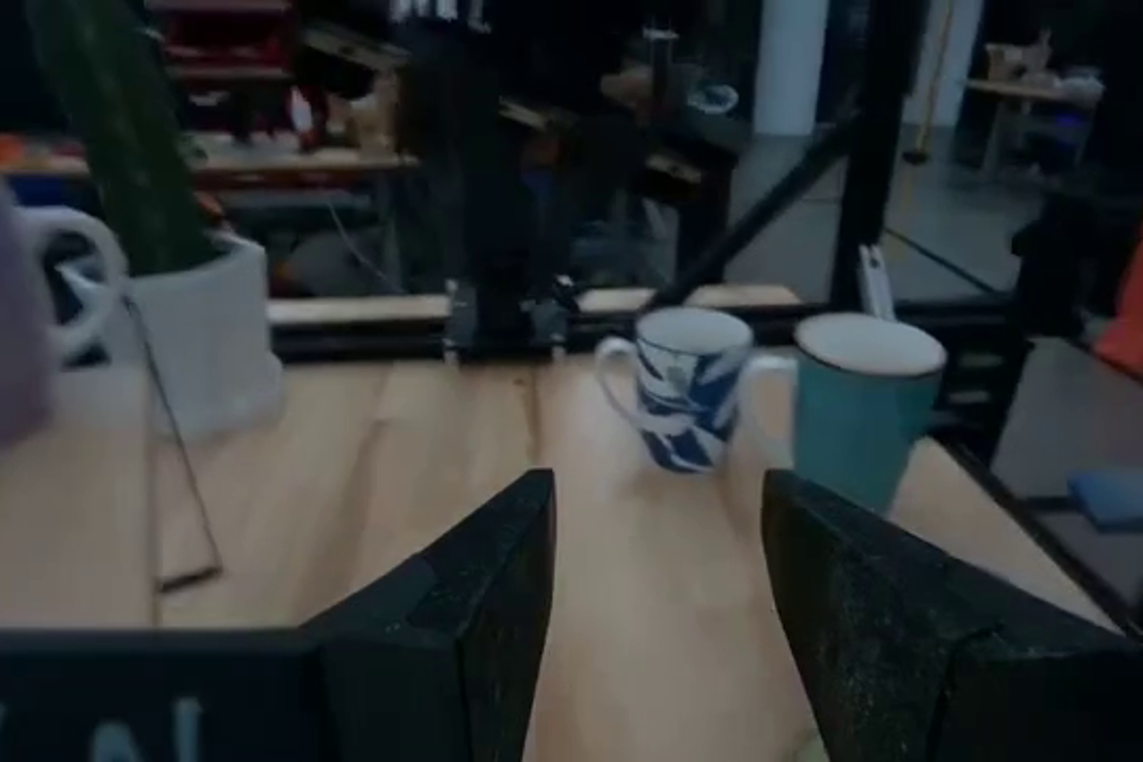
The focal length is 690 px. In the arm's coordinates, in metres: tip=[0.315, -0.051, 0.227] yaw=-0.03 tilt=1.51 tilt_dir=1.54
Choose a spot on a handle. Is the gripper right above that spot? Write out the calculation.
Handle: at (45, 221)
Going straight down, the gripper lands: below the picture
Error right in the picture ~ -0.257 m
Error up in the picture ~ 0.206 m
Picture right, in the arm's axes = (cos(yaw), sin(yaw)) = (cos(-0.03), sin(-0.03)) = (1.000, -0.030)
Picture up, in the arm's axes = (-sin(yaw), cos(yaw)) = (0.030, 1.000)
Move = error right * picture right + error up * picture up = -0.257 * (1.000, -0.030) + 0.206 * (0.030, 1.000) = (-0.251, 0.214) m
New position = tip + move = (0.315, -0.051) + (-0.251, 0.214) = (0.064, 0.163) m
Distance to move = sqrt((-0.251)**2 + 0.214**2) = 0.330 m
Lined up (within 0.02 m)? 0.330 >= 0.02, so no
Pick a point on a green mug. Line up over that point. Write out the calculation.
Green mug: at (864, 369)
Going straight down, the gripper lands: below the picture
Error right in the picture ~ 0.146 m
Error up in the picture ~ 0.298 m
Picture right, in the arm's axes = (cos(yaw), sin(yaw)) = (cos(-0.03), sin(-0.03)) = (1.000, -0.030)
Picture up, in the arm's axes = (-sin(yaw), cos(yaw)) = (0.030, 1.000)
Move = error right * picture right + error up * picture up = 0.146 * (1.000, -0.030) + 0.298 * (0.030, 1.000) = (0.155, 0.294) m
New position = tip + move = (0.315, -0.051) + (0.155, 0.294) = (0.470, 0.243) m
Distance to move = sqrt(0.155**2 + 0.294**2) = 0.332 m
Lined up before the move (within 0.02 m)? 0.332 >= 0.02, so no
